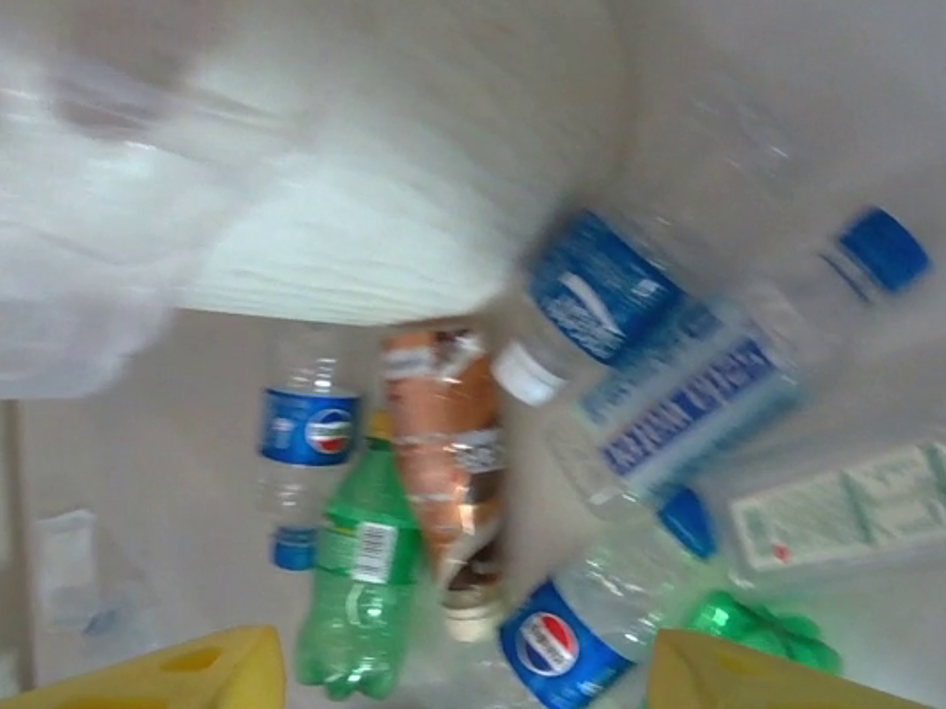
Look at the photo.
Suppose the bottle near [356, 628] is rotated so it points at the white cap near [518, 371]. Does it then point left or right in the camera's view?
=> right
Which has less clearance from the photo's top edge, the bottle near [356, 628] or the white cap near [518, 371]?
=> the white cap
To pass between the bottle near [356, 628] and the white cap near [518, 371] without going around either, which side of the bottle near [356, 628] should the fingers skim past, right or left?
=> right
